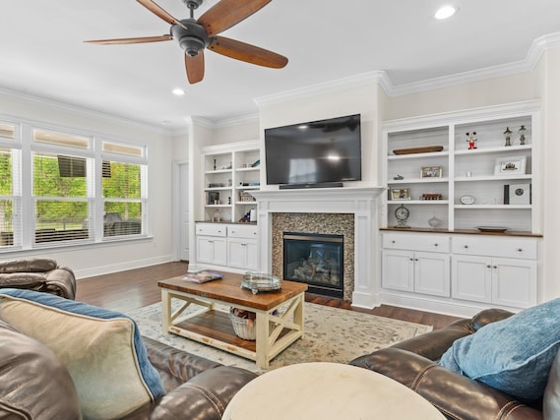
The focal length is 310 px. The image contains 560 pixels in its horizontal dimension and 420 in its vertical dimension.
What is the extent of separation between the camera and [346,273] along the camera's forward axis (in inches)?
150

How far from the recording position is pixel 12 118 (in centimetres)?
415

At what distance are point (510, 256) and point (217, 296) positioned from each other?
9.42 feet

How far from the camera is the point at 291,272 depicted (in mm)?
4255

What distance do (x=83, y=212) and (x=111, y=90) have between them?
83.7 inches

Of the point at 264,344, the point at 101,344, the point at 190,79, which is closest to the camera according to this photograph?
the point at 101,344

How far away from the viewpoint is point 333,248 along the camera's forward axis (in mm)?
3945

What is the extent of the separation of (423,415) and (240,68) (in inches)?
140

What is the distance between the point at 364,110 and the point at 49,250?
191 inches

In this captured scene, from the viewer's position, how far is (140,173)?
588 cm

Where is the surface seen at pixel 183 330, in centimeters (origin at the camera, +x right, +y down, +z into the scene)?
(-82, 103, 260)

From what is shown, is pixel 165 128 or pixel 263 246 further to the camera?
pixel 165 128

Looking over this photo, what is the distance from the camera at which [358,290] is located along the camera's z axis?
11.9 ft

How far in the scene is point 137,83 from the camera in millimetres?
3879

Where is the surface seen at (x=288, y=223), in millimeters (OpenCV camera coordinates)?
(123, 193, 4255)

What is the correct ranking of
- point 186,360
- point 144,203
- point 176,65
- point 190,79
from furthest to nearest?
point 144,203
point 176,65
point 190,79
point 186,360

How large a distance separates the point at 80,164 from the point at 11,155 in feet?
2.91

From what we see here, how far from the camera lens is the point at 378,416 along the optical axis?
73cm

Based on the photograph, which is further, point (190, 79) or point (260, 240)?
point (260, 240)

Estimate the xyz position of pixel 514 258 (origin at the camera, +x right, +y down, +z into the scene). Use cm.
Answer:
(232, 48, 304)

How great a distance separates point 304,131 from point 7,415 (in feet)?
12.6

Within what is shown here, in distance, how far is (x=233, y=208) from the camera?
5.33 m

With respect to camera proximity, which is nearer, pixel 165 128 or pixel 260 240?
pixel 260 240
